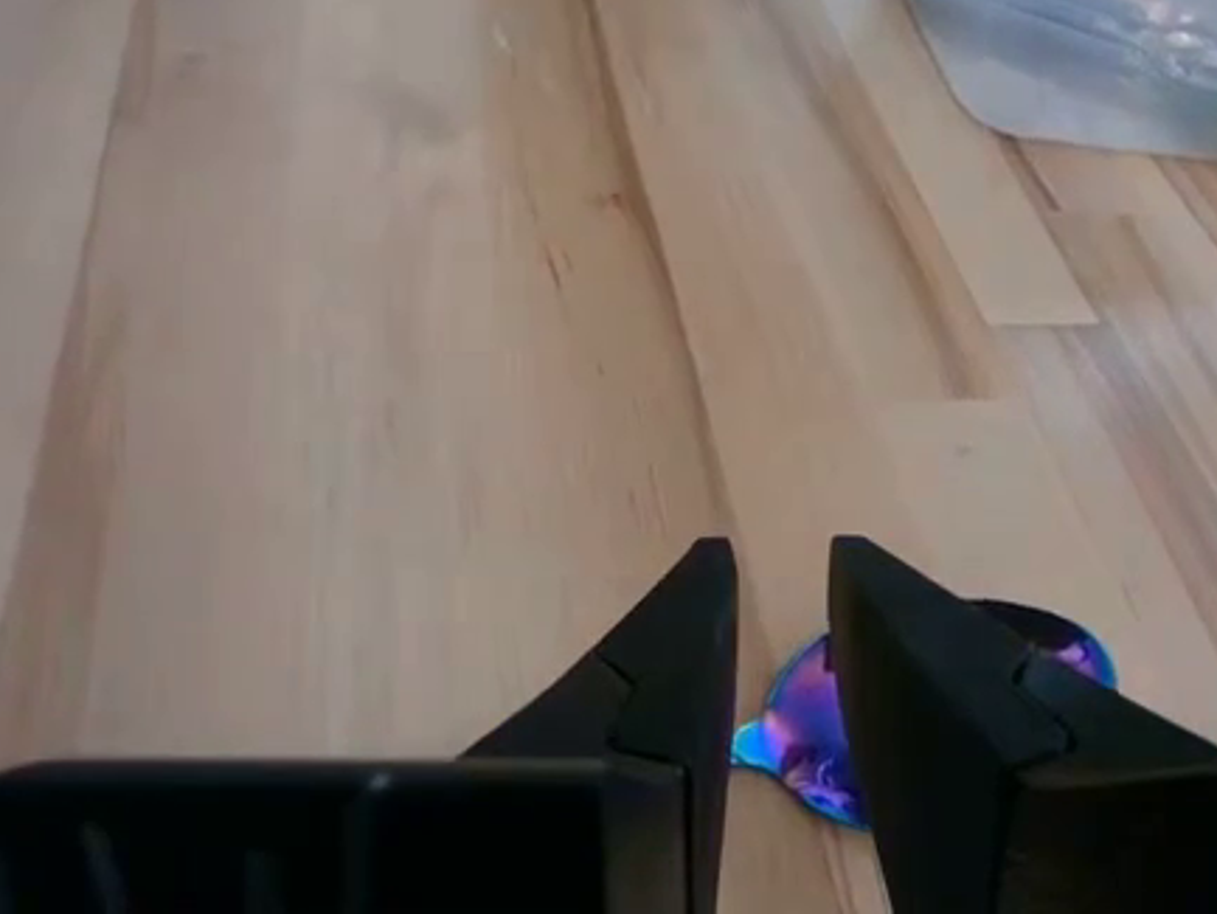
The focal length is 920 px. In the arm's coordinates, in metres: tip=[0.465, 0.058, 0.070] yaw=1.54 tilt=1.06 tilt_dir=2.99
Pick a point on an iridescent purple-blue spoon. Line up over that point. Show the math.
Iridescent purple-blue spoon: at (805, 726)
Going straight down, the gripper lands at: (669, 774)
Offset right in the image ≈ 0.025 m
Offset up in the image ≈ 0.009 m
Image right, in the arm's axes = (cos(yaw), sin(yaw)) = (cos(1.54), sin(1.54)) = (0.031, 1.000)
Image up, in the arm's axes = (-sin(yaw), cos(yaw)) = (-1.000, 0.031)
Move = offset right × image right + offset up × image up = 0.025 × (0.031, 1.000) + 0.009 × (-1.000, 0.031) = (-0.008, 0.025) m
Goal = tip + move = (0.465, 0.058) + (-0.008, 0.025) = (0.457, 0.083) m
Length of the move = √((-0.008)² + 0.025²) = 0.026 m
Lined up to begin with (within 0.02 m)? 0.026 ≥ 0.02, so no
